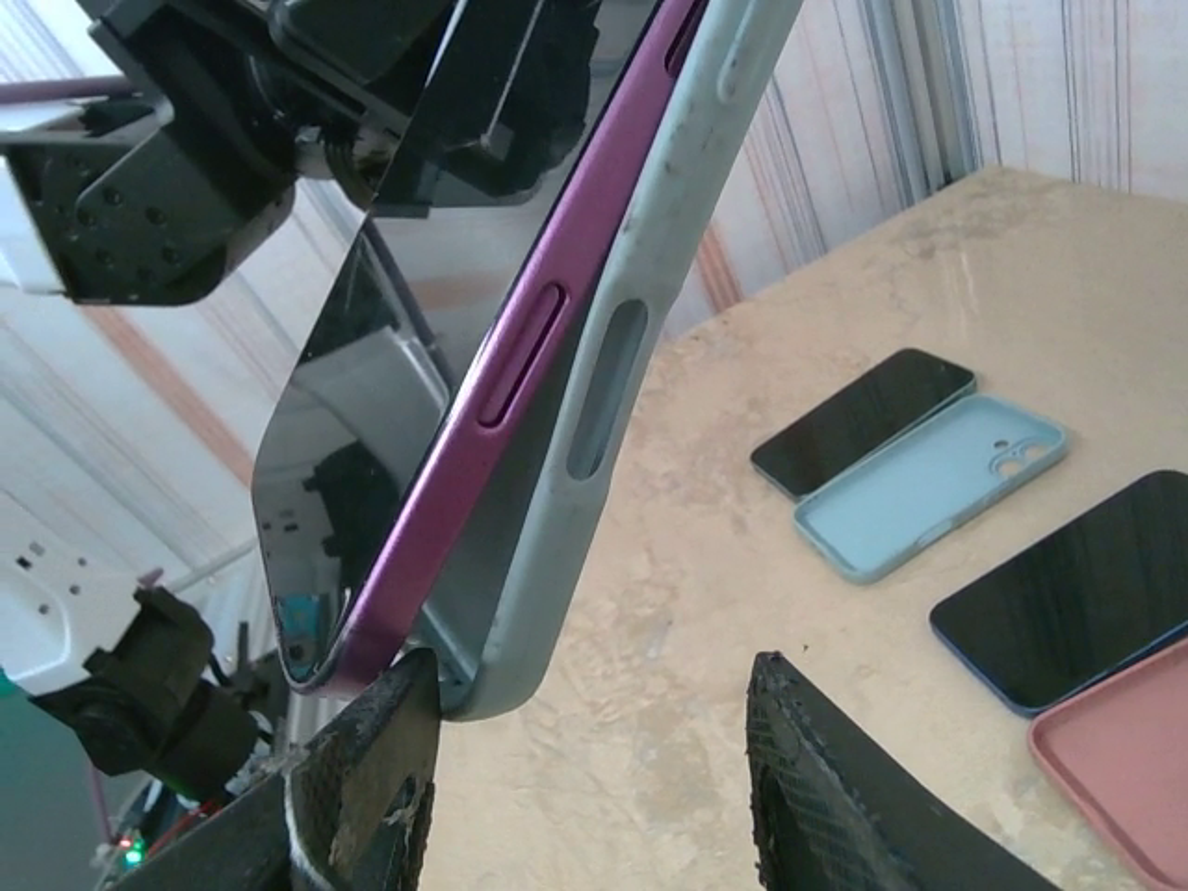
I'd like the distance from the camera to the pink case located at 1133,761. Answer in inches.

11.2 in

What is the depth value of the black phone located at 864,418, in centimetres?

49.5 cm

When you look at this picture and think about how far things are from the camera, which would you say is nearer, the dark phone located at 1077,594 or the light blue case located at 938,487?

The dark phone

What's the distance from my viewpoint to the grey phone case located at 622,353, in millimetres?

95 mm

